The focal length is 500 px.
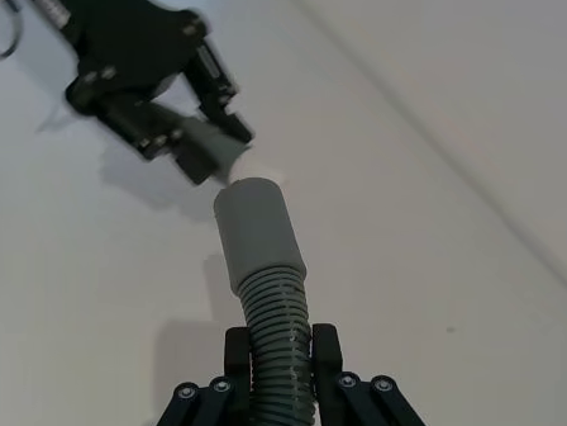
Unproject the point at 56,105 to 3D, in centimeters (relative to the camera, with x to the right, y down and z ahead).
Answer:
(-18.5, -8.7, 40.0)

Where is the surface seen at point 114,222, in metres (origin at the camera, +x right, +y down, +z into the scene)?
(-0.119, 0.007, 0.346)

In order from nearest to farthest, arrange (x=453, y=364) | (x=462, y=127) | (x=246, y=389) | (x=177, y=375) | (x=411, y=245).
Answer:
(x=246, y=389) → (x=177, y=375) → (x=453, y=364) → (x=411, y=245) → (x=462, y=127)

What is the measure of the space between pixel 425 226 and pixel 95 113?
0.313 metres

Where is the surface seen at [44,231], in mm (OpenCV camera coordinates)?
(-160, 12, 325)

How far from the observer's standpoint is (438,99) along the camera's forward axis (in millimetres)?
542

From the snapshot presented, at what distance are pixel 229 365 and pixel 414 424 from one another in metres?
0.057

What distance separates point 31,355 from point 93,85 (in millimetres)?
162

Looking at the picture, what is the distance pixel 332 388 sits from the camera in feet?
0.491

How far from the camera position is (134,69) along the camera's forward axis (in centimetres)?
22.0

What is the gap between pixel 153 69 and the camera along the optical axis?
8.89 inches

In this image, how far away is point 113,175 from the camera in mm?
372

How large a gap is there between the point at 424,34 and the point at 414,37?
1.4 cm

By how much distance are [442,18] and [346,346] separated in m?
0.356

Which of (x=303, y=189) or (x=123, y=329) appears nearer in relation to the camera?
(x=123, y=329)

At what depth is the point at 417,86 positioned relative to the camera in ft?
1.843

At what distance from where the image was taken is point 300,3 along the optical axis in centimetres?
67.6

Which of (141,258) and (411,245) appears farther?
(411,245)

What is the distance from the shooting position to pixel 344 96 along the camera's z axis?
1.823ft

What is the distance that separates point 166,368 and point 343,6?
0.500 m

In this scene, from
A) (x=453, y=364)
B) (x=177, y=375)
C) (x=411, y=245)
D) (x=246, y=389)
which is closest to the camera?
(x=246, y=389)

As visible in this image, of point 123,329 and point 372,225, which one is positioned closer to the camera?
point 123,329

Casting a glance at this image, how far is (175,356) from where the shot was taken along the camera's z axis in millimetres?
295
